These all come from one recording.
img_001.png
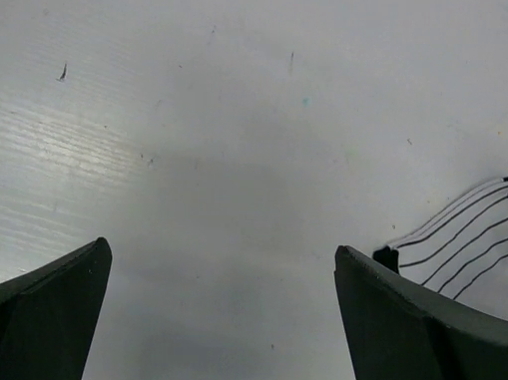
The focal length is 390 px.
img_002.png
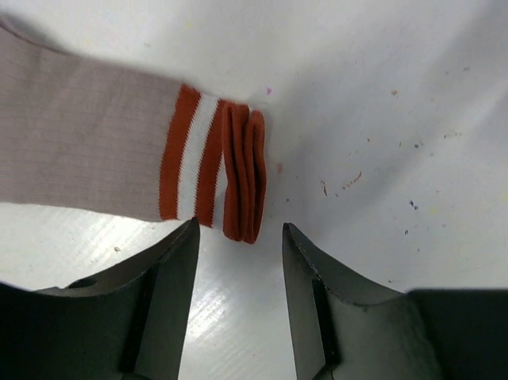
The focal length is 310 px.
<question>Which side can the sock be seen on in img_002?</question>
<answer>left</answer>
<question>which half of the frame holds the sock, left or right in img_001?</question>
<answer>right</answer>
